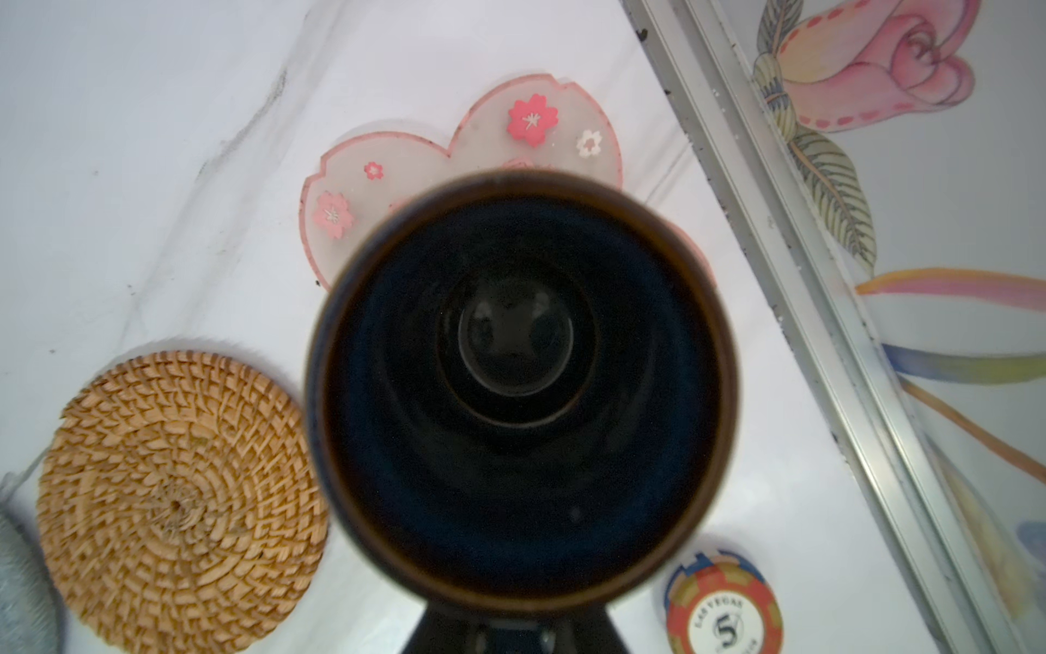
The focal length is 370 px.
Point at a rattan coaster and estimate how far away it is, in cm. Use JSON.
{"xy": [183, 509], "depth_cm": 13.6}
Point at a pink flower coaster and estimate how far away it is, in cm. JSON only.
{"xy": [535, 123], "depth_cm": 13.7}
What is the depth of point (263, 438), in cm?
13.5
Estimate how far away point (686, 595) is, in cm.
12.9
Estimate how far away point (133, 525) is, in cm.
13.5
